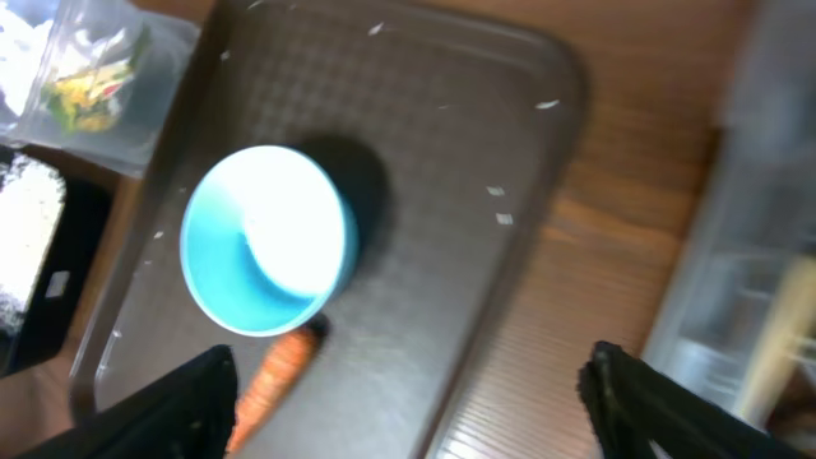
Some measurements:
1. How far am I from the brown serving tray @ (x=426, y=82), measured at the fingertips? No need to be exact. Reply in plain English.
Straight-line range from the fingertips to the brown serving tray @ (x=426, y=82): 23 cm.
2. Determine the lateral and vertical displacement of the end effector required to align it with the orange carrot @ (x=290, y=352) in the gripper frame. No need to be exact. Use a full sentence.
Aligning the claw with the orange carrot @ (x=290, y=352) in the tool frame takes 8 cm left and 12 cm down.
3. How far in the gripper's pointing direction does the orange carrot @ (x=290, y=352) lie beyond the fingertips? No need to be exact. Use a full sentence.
The fingertips would draw even with the orange carrot @ (x=290, y=352) after a forward move of 14 cm.
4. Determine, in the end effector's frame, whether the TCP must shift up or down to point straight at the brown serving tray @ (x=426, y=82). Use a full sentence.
To aim directly at the brown serving tray @ (x=426, y=82), the end effector must shift, in its own frame, up.
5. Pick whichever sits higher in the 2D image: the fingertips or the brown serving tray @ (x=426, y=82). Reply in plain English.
In the 2D image, the brown serving tray @ (x=426, y=82) appears higher than the fingertips.
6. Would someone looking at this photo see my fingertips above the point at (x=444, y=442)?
Yes.
